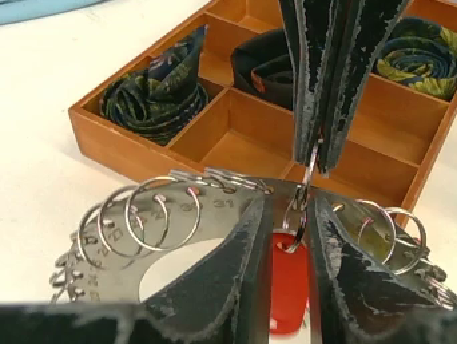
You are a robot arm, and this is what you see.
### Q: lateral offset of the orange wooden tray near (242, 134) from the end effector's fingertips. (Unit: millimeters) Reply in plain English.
The left-right offset of the orange wooden tray with respect to the end effector is 42 mm left.

